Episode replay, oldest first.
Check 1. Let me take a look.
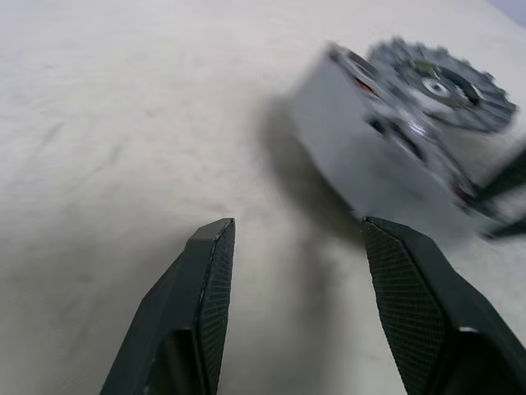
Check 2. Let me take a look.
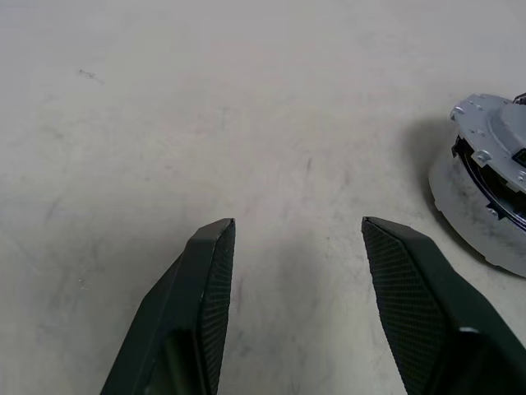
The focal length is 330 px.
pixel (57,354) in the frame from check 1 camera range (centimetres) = 8.1
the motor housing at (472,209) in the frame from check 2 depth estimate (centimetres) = 14.9
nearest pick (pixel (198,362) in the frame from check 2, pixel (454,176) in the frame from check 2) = pixel (198,362) in the frame from check 2
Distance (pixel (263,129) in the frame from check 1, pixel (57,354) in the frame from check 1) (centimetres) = 11.4
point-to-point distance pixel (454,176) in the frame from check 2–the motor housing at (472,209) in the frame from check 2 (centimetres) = 1.8
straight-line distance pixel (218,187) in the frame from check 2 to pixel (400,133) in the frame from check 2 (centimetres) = 12.0
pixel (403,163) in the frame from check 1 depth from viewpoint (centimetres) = 10.1
